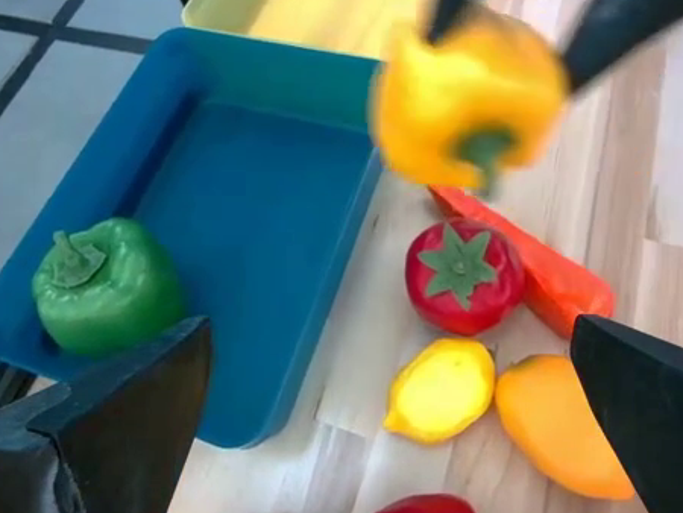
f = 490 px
(1) Using depth, how far is the carrot at [566, 293] from the red fruit at [462, 272]?
Options: 7.2 inches | 11.6 inches | 4.5 inches | 2.8 inches
Solution: 2.8 inches
(2) What gripper opening do I need for the red fruit at [462, 272]?
Options: 2.6 inches | 1.7 inches | 1.1 inches | 3.8 inches
Solution: 2.6 inches
(3) Which is the more faraway one, the blue tray or the carrot at [566, 293]?
Options: the carrot | the blue tray
Solution: the blue tray
(4) In the actual world, the blue tray at [226, 157] is how far from the green pepper at [108, 298]?
Options: 6.5 inches | 12.8 inches
Solution: 6.5 inches
(5) What depth would a depth sensor at the camera report for the red fruit at [462, 272]?
Options: 10.4 inches | 17.9 inches
Solution: 10.4 inches
